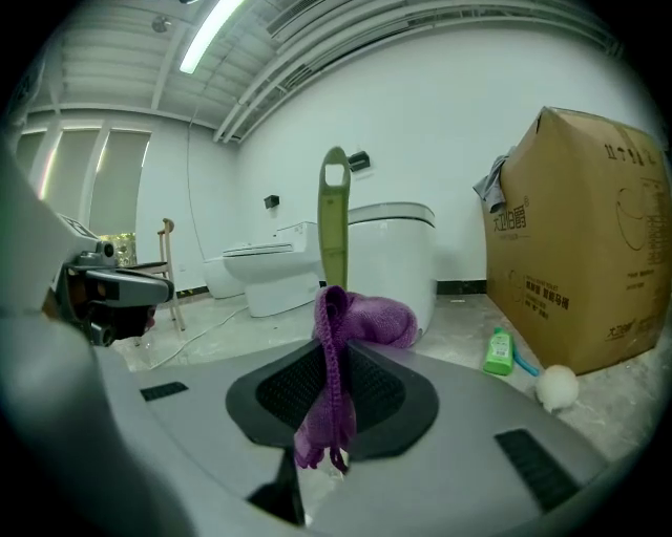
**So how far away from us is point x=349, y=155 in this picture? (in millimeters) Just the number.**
1183

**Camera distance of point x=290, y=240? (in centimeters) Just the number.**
121.6

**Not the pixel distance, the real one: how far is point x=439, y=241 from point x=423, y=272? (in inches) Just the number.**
25.6

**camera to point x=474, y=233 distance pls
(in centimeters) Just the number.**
81.0

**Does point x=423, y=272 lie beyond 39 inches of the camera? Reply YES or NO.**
NO

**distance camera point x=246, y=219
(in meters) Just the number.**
2.166

